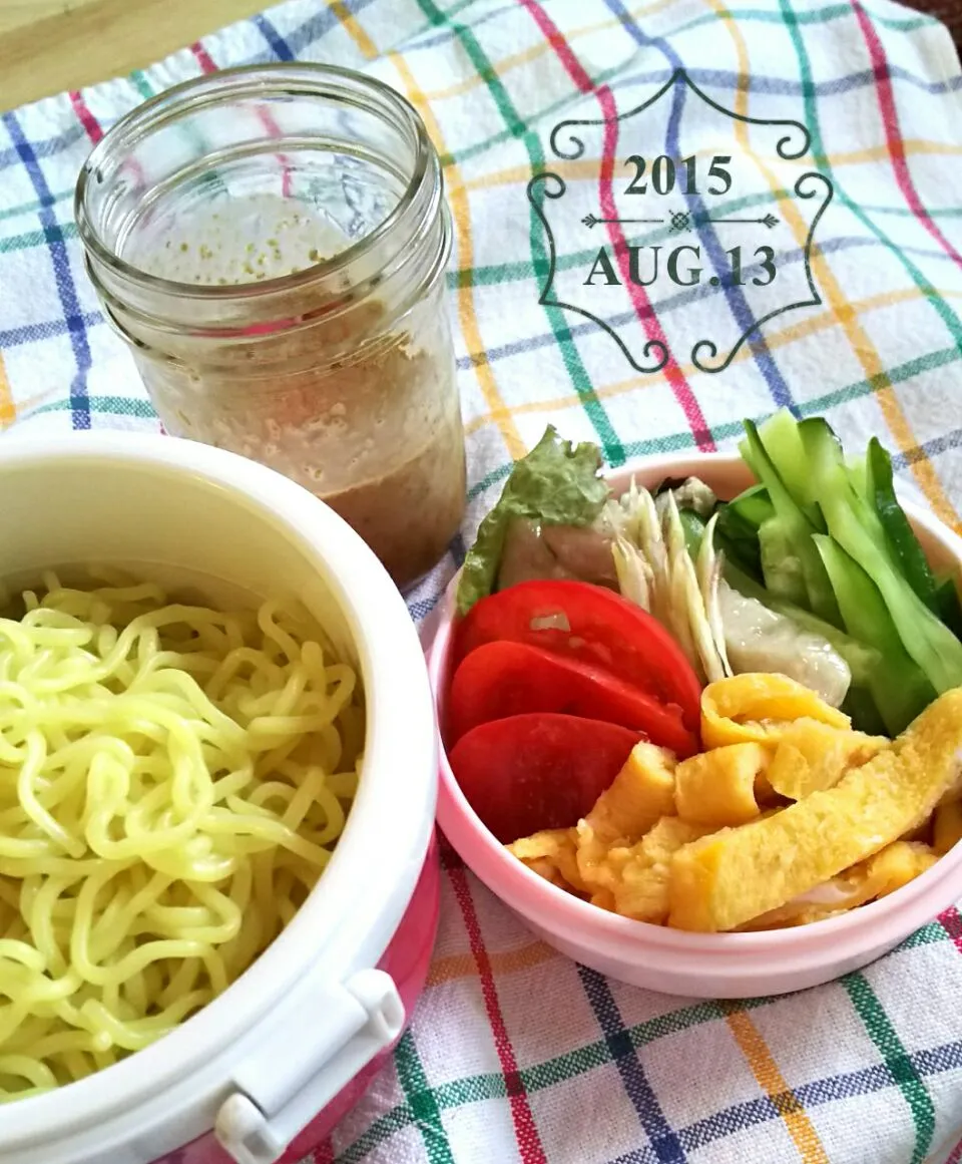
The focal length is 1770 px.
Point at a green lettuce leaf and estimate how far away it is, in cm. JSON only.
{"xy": [534, 497], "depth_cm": 36.4}
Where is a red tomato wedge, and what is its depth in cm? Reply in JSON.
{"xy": [554, 692], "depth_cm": 34.3}
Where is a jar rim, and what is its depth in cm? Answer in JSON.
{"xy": [252, 86], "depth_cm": 37.3}
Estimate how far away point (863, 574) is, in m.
0.350
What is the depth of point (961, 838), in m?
0.330
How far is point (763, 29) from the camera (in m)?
0.495
